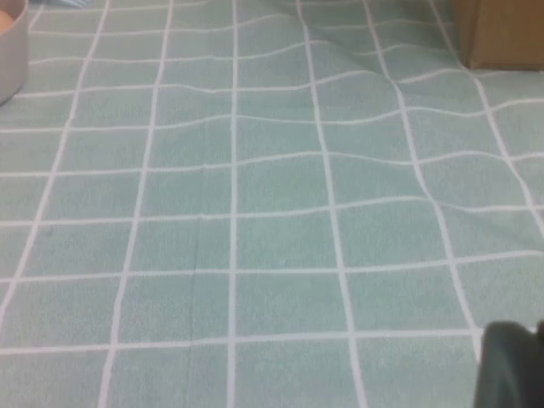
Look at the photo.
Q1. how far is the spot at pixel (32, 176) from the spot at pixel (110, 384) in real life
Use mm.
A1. 146

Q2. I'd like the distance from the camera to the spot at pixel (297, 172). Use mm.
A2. 360

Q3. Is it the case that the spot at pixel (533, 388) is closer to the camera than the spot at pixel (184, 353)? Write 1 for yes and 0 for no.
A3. 1

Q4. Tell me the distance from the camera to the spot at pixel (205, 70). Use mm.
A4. 445

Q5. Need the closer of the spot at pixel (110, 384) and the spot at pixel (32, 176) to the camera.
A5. spot at pixel (110, 384)

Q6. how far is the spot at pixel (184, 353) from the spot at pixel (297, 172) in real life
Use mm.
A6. 125

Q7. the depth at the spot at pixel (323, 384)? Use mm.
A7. 259

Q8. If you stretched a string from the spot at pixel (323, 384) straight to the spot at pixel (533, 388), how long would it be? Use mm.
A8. 176

